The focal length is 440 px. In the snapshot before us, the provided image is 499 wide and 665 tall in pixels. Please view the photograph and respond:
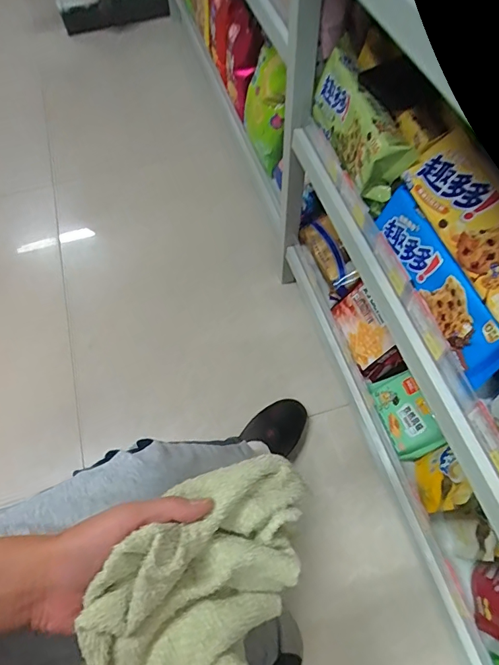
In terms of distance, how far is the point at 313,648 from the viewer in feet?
2.22

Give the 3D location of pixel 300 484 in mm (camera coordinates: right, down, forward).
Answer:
(39, 117, 338)

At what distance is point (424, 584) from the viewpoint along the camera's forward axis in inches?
27.10

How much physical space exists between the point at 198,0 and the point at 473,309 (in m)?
1.10

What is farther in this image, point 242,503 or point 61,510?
point 61,510

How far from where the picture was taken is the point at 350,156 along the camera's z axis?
0.53 metres

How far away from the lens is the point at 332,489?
2.466 ft

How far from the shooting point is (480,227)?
0.41 m

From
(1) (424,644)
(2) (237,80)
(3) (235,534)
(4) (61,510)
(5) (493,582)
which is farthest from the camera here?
(2) (237,80)

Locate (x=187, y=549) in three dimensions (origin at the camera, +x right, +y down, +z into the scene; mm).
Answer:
(-39, 136, 276)

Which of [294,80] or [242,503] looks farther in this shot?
[294,80]

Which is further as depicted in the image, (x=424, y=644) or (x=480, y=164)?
(x=424, y=644)

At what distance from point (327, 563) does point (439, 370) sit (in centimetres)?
44.3

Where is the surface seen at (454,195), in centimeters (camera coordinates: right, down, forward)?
(19.9, -13.3, 42.8)

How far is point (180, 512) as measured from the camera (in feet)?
0.92

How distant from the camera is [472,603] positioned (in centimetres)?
56.9

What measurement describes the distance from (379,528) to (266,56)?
89.6 cm

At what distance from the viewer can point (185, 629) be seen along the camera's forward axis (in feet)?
0.92

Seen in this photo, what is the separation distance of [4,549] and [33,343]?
916 mm

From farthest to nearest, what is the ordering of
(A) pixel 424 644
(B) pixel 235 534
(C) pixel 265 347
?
(C) pixel 265 347 → (A) pixel 424 644 → (B) pixel 235 534

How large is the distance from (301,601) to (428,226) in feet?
1.99

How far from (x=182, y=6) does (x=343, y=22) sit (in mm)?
924

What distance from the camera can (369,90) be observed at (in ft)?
1.66
